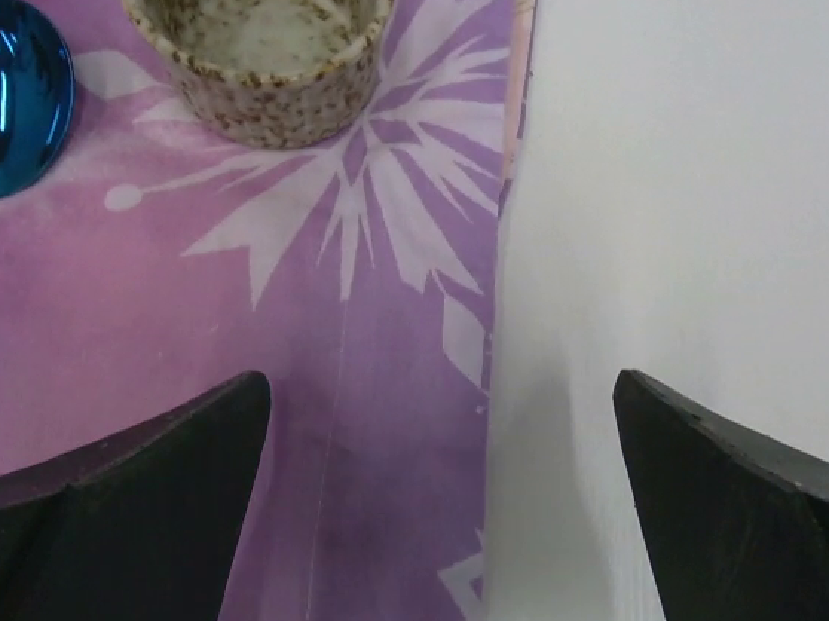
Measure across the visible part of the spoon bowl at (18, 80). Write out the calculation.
Physical span ≈ 4.9 cm
Edges: (28, 3), (28, 186)
Span in the image = 186 − 3 = 183 px
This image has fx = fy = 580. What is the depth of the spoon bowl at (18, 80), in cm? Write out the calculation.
Distance from the camera = focal length × physical span / span in the image = 580 × 4.9 / 183 = 15.5 cm
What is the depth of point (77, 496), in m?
0.07
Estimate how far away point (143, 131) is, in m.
0.18
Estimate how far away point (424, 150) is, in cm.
19.0
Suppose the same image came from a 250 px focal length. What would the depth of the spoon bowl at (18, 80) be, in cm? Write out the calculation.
Distance from the camera = focal length × physical span / span in the image = 250 × 4.9 / 183 = 6.7 cm
